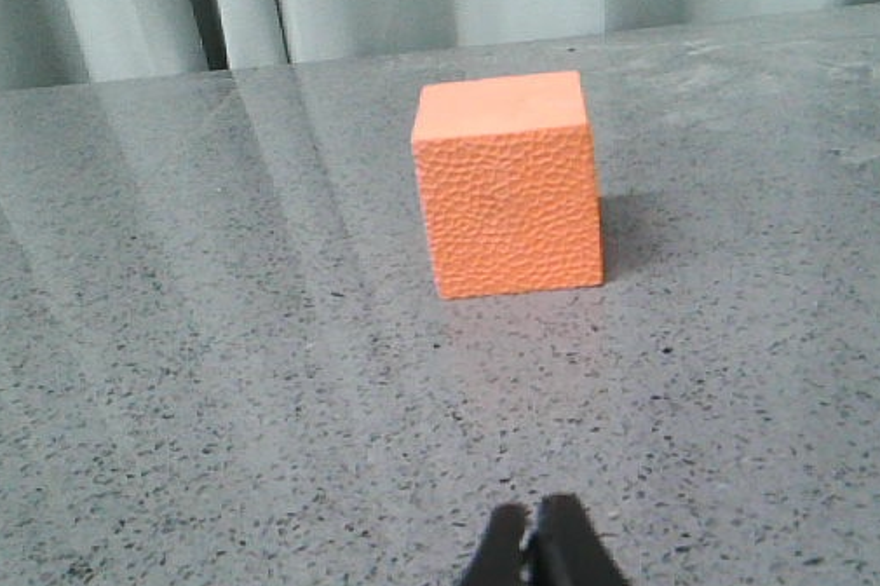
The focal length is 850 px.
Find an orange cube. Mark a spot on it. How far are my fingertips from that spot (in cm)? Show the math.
Where the fingertips would meet: at (550, 564), depth ≈ 11.7 cm
Orange cube: at (500, 145), depth ≈ 27.5 cm
Ahead = object depth - fingertip depth = 27.5 - 11.7 = 15.8 cm
Right of the fingertips ≈ -1.5 cm
Down from the fingertips ≈ -9.2 cm
Distance = √(ahead² + right² + down²) = √(15.8² + (-1.5)² + (-9.2)²) = 18.3 cm
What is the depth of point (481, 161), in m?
0.278
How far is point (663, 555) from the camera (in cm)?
20.4
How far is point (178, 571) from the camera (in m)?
0.215
